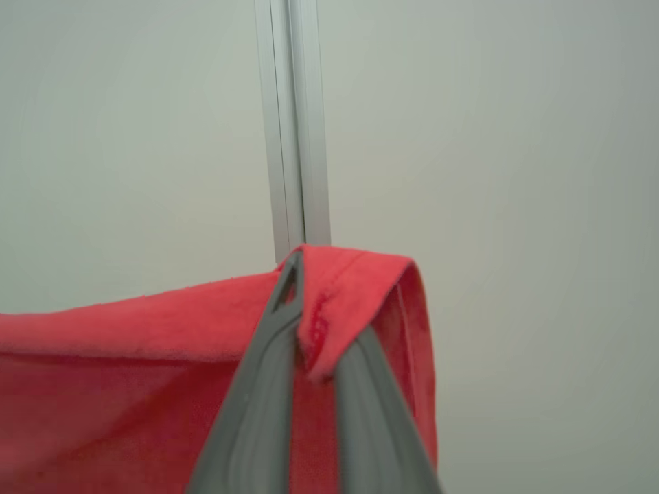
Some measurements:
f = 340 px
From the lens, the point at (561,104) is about 33.8 cm away.
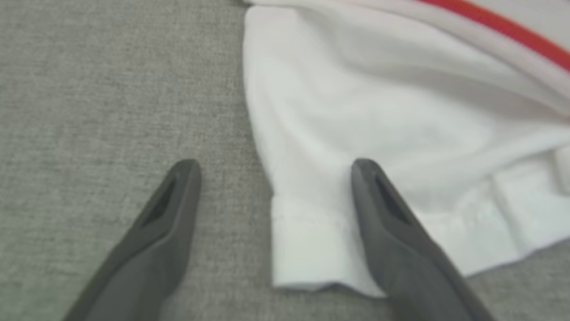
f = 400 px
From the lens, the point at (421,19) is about 10.8 cm away.
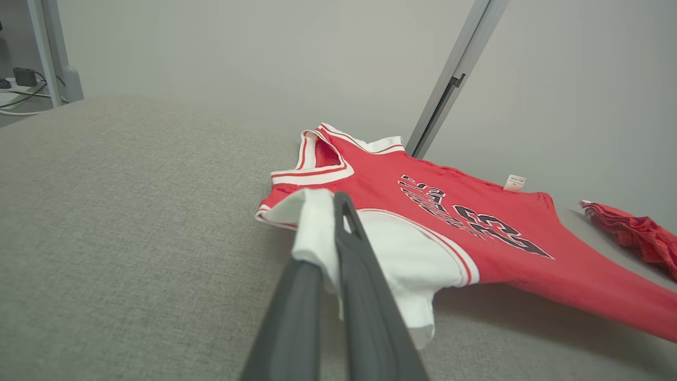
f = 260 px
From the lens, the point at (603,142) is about 70.8 cm away.
